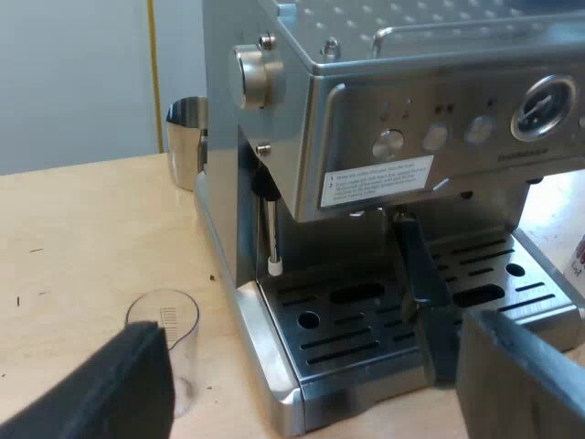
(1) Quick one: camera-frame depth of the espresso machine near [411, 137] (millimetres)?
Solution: 302 mm
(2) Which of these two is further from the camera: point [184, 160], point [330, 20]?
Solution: Point [184, 160]
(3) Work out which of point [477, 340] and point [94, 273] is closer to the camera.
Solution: Point [477, 340]
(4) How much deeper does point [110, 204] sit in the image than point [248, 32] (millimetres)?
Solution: 302 mm
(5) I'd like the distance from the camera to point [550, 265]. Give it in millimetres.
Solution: 562 mm
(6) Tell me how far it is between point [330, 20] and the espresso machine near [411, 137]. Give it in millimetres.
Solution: 75 mm
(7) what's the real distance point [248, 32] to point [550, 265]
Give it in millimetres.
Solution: 393 mm
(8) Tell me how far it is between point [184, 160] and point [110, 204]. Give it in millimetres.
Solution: 99 mm
